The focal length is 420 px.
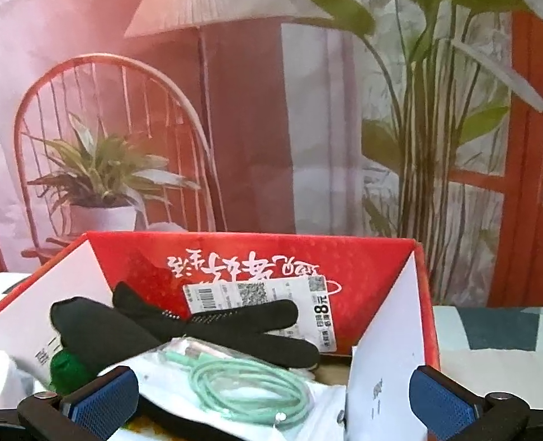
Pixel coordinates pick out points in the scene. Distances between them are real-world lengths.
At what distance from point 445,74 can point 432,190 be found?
0.16m

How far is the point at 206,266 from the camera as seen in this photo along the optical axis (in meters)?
0.37

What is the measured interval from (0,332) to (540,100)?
2.056 ft

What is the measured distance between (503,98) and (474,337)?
298 millimetres

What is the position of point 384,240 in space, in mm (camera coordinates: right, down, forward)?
(89, 15, 322)

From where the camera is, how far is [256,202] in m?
0.61

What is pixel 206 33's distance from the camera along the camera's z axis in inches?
21.10

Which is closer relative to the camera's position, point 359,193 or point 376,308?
point 376,308

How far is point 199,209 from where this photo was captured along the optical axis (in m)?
0.65

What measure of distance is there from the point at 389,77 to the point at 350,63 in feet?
0.17

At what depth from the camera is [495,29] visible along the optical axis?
428 millimetres

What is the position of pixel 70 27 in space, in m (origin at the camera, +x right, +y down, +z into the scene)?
(-0.324, -0.323, 0.576)

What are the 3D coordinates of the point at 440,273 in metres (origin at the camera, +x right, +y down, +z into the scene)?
(0.244, 0.072, 0.569)

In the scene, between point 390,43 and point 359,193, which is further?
point 359,193

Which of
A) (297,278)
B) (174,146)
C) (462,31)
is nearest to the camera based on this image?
(297,278)

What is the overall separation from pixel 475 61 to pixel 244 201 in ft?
1.24

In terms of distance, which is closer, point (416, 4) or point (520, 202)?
point (416, 4)

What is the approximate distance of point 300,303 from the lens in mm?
352

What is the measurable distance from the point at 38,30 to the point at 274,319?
0.63 meters

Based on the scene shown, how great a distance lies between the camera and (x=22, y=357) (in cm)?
28.4

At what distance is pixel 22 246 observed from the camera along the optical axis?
2.624 ft

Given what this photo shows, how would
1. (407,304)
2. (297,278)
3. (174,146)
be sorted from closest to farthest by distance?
(407,304)
(297,278)
(174,146)

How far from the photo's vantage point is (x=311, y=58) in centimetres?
51.4
